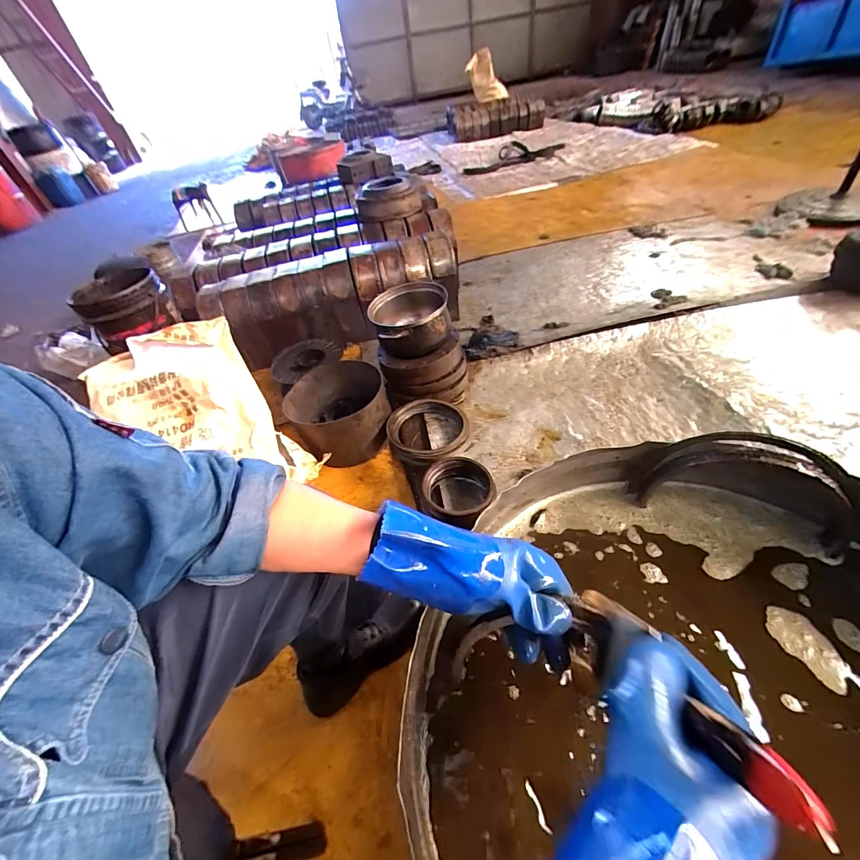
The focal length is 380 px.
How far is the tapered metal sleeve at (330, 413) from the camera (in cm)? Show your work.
Edges: (282, 410), (391, 410)
True size ≈ 29.3 cm
Apparent size = 391 - 282 = 109 px
Depth = focal length × true size / apparent size = 380 × 29.3 / 109 = 102.1 cm
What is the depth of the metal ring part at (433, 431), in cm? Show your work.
Edges: (386, 431), (470, 431)
True size ≈ 21.7 cm
Apparent size = 470 - 386 = 84 px
Depth = focal length × true size / apparent size = 380 × 21.7 / 84 = 98.2 cm
